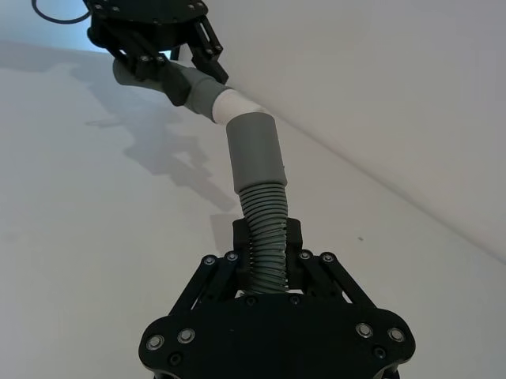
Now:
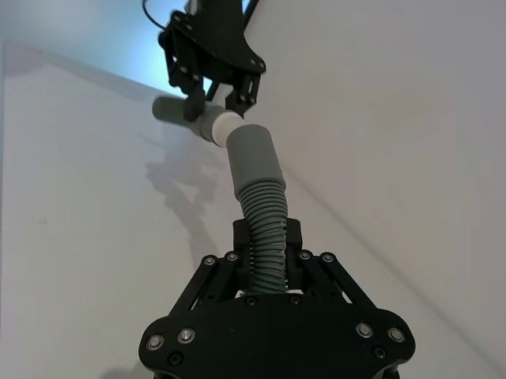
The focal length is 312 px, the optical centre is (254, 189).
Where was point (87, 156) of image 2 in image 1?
[46, 150]
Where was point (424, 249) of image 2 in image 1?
[426, 165]
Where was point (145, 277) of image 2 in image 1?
[136, 268]
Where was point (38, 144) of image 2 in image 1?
out of view
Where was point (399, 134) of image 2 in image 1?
[382, 46]
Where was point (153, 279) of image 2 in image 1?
[145, 268]
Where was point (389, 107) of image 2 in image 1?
[366, 17]
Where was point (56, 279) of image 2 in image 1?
[38, 295]
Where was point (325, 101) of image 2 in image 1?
[295, 26]
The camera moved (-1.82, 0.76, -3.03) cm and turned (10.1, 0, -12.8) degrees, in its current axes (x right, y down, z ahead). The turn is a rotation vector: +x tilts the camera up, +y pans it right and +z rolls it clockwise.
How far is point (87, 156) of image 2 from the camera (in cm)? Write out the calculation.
Match in image 1: (46, 150)
Lens distortion: small
Corrected for the turn = (46, 150) rotated by (-10.1, 0, 12.8) degrees = (57, 161)
Shift in x = 57 − 87 = -30 px
Pixels from centre = 57 − 254 = -197 px
Depth = (focal length × move right − pixels from centre × move ahead) ÷ shift = (312 × (-1.82) − (-197) × (-3.03)) ÷ (-30) = (-567.84 − 596.91) ÷ (-30) = -1164.75 ÷ (-30) = 38.8 cm
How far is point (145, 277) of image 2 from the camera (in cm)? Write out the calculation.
Match in image 1: (136, 268)
Lens distortion: small
Corrected for the turn = (136, 268) rotated by (-10.1, 0, 12.8) degrees = (108, 299)
Shift in x = 108 − 145 = -37 px
Pixels from centre = 108 − 254 = -146 px
Depth = (focal length × move right − pixels from centre × move ahead) ÷ shift = (312 × (-1.82) − (-146) × (-3.03)) ÷ (-37) = (-567.84 − 442.38) ÷ (-37) = -1010.22 ÷ (-37) = 27.3 cm
